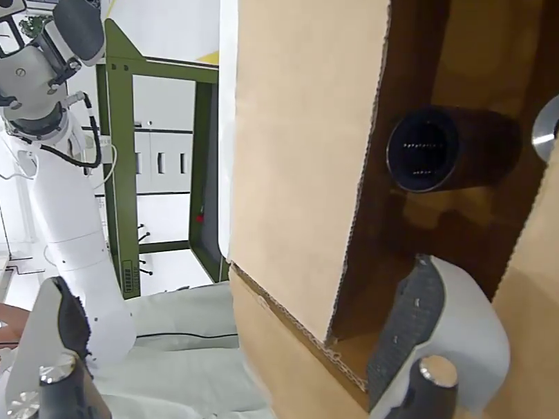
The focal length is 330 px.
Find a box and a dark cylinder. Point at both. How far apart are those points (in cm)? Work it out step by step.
Box: pixel (506, 9), depth ≈ 19.0 cm
Dark cylinder: pixel (439, 148), depth ≈ 19.8 cm
Gap across the image ≈ 10.2 cm
Depth gap = 19.8 - 19.0 = 0.8 cm
Distance = √(gap across the image² + depth gap²) = √(10.2² + 0.8²) = 10.2 cm
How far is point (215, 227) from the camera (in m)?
1.156
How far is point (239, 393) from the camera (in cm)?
80.3
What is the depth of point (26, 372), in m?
0.083
